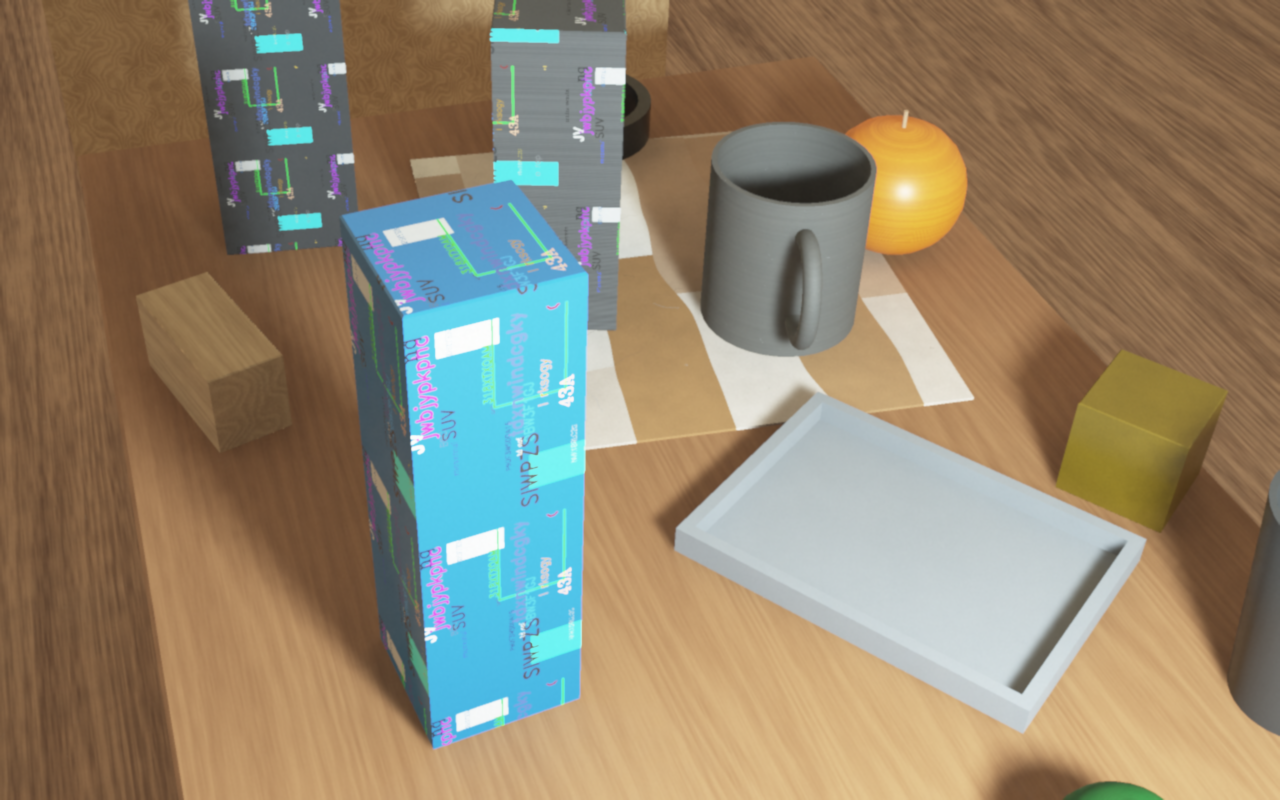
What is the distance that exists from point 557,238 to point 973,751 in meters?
0.28

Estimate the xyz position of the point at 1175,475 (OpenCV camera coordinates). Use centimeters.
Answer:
(24.8, 3.5, 72.4)

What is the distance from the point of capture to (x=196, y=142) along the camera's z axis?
99.8 centimetres

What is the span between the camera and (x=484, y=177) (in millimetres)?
975

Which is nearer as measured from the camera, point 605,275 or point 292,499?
point 292,499

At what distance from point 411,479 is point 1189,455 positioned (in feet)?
1.24

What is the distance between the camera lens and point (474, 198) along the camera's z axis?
55.2 cm

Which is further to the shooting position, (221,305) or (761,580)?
(221,305)

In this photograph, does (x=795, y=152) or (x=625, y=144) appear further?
(x=625, y=144)

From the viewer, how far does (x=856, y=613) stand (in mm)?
677

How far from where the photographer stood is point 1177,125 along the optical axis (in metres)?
2.51

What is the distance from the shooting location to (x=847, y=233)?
804mm

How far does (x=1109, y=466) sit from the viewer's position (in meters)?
0.74

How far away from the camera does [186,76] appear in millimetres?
1306

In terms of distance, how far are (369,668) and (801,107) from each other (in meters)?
0.56

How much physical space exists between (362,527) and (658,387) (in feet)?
0.58

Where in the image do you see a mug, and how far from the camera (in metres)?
(785, 237), 0.794 metres

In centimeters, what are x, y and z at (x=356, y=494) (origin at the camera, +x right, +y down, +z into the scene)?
(-13.6, 4.5, 74.7)
